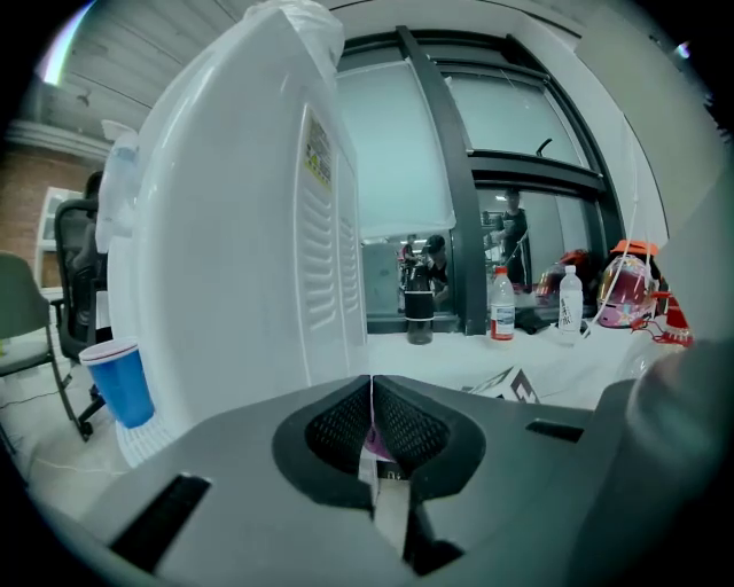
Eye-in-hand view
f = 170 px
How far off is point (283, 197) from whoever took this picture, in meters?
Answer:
~0.108 meters
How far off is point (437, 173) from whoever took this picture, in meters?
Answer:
~0.608 meters
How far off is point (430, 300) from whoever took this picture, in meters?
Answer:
~0.502 meters
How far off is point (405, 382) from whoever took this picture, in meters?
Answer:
~0.094 meters
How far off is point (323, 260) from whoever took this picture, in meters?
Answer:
~0.147 meters
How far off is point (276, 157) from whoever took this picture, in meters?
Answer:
~0.100 meters
